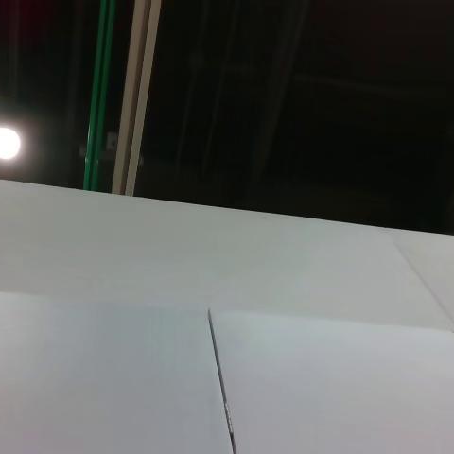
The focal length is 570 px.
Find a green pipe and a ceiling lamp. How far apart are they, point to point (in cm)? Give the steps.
Green pipe: at (96, 95), depth ≈ 224.5 cm
Ceiling lamp: at (2, 142), depth ≈ 231.7 cm
Gap across the image ≈ 42.6 cm
Depth gap = 231.7 − 224.5 = 7.2 cm
Total distance = √(gap across the image² + depth gap²) = √(42.6² + 7.2²) = 43.2 cm
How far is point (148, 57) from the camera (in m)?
2.16
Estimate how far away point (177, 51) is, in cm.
219.0
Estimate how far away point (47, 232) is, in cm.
94.0
